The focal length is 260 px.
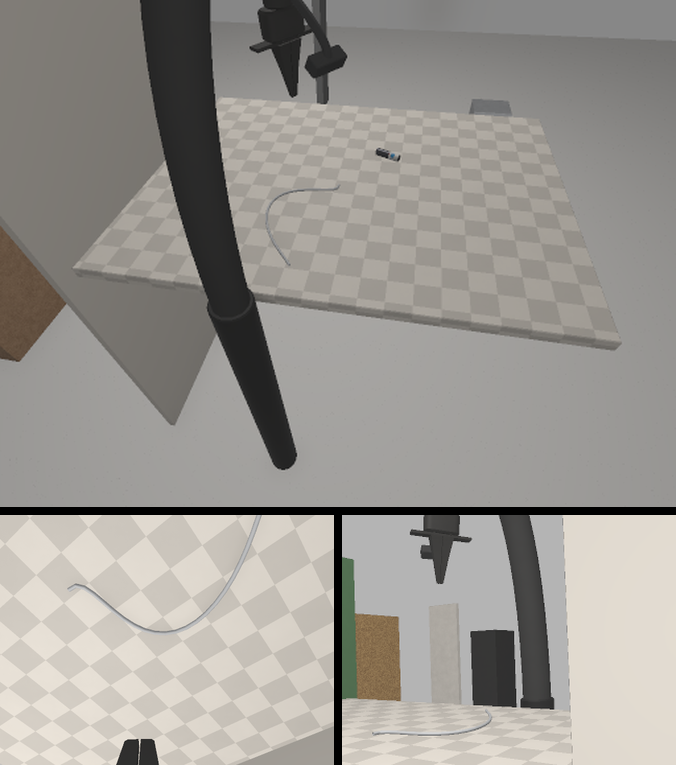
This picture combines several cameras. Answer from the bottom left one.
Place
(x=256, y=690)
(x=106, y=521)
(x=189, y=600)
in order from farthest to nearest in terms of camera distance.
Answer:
(x=256, y=690) > (x=189, y=600) > (x=106, y=521)

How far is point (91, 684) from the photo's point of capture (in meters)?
0.49

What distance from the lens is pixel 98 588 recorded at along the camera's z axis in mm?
395

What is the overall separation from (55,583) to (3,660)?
0.19m

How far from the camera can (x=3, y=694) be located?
0.51 metres

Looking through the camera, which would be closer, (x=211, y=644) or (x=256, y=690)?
(x=211, y=644)

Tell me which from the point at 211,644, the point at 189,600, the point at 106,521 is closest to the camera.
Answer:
the point at 106,521

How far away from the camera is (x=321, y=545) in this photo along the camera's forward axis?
35.6 cm

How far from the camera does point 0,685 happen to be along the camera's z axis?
498mm

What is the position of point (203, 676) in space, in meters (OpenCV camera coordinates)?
(0.065, 0.065, 0.474)

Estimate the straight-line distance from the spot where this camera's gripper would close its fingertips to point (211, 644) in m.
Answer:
0.33

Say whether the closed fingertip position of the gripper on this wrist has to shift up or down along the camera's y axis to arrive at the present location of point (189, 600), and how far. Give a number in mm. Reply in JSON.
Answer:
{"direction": "up", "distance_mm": 109}

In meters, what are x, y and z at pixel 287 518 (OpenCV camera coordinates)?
(0.155, -0.156, 0.341)

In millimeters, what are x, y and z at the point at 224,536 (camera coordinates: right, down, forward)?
(77, -139, 353)

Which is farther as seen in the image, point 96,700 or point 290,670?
point 96,700

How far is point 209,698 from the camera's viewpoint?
50.1 cm

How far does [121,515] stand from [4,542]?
16.9 centimetres

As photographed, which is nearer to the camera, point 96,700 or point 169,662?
point 169,662

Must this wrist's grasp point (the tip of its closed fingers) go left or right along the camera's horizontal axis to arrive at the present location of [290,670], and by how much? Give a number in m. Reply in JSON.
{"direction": "right", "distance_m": 0.229}

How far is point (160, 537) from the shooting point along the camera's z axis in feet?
1.17

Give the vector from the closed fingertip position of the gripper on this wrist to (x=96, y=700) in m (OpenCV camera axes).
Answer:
(-0.124, 0.070, 0.388)

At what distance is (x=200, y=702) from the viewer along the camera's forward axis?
0.51m

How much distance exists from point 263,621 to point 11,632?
41.0 cm

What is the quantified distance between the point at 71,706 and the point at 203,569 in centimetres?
36.3

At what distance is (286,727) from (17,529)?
57.9cm

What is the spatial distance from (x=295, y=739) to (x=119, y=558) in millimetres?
499

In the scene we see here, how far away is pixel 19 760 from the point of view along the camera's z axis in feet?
2.01
